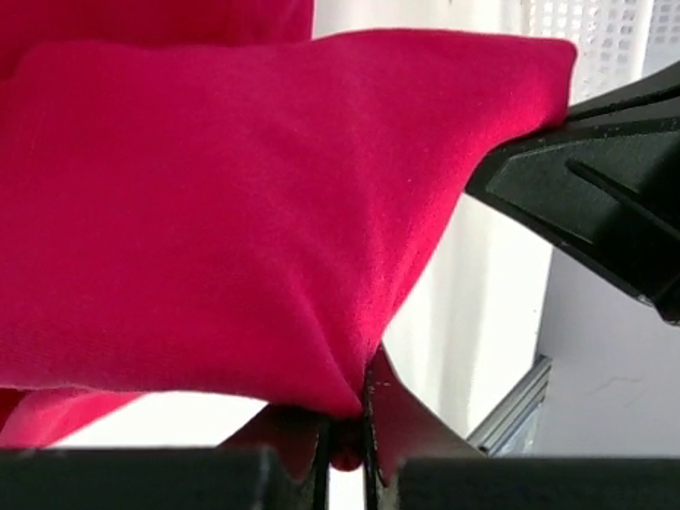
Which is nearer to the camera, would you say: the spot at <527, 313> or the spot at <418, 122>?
spot at <418, 122>
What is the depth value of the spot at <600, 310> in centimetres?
77.6
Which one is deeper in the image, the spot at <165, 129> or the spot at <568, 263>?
spot at <568, 263>
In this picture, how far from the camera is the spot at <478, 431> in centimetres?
71.5
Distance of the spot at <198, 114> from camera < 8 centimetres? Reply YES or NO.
NO.
